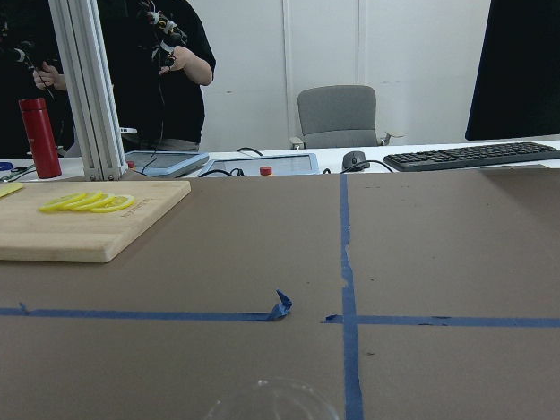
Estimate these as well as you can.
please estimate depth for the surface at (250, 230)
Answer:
Estimated at 1.6 feet.
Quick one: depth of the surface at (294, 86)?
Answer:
8.1 feet from the camera.
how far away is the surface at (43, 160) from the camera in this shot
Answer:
Roughly 3.9 feet.
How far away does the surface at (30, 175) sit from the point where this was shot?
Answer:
Around 4.1 feet.
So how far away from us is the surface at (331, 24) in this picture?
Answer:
Depth: 7.7 feet.
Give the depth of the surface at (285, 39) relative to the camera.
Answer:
It's about 7.8 feet away.
